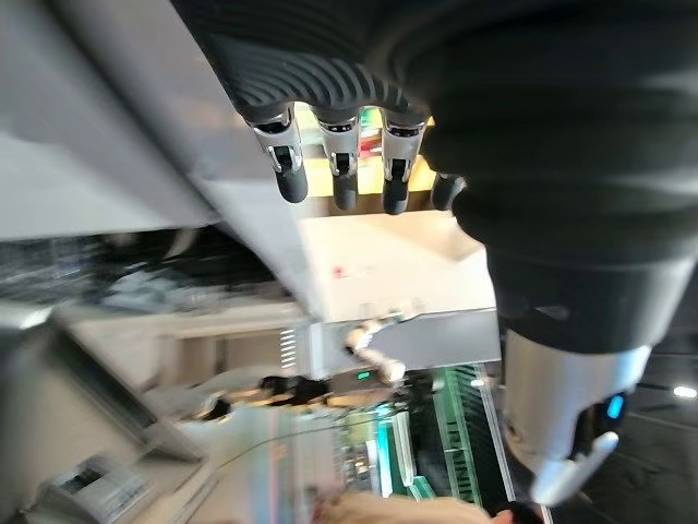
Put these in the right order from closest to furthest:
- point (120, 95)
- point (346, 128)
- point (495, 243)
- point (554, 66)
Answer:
point (554, 66)
point (495, 243)
point (120, 95)
point (346, 128)

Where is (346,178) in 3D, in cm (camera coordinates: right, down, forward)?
(-0.5, -5.1, 16.9)

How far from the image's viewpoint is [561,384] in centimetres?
7.5

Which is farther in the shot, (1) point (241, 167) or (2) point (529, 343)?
(1) point (241, 167)

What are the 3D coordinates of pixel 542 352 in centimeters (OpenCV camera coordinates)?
(3.9, 1.5, 7.2)

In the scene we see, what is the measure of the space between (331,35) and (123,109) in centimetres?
7.2

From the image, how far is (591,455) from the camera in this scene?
0.09m

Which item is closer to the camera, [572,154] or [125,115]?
[572,154]

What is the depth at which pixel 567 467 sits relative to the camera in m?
0.10

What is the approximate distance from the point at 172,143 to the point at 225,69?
51 millimetres

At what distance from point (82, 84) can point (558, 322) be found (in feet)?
0.42

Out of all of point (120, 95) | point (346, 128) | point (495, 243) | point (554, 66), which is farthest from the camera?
point (346, 128)

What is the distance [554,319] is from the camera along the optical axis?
66mm

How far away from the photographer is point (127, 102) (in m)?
0.10

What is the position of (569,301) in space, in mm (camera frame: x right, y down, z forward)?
(38, 4, 61)

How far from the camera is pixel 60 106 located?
0.316 feet

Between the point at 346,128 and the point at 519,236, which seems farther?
the point at 346,128

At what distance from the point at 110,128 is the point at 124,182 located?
1.46 inches

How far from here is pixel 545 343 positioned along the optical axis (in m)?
0.07

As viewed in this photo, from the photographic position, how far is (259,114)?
103 millimetres

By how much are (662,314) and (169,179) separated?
15.5 cm

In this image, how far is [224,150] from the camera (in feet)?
0.41

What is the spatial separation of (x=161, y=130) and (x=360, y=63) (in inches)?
2.88
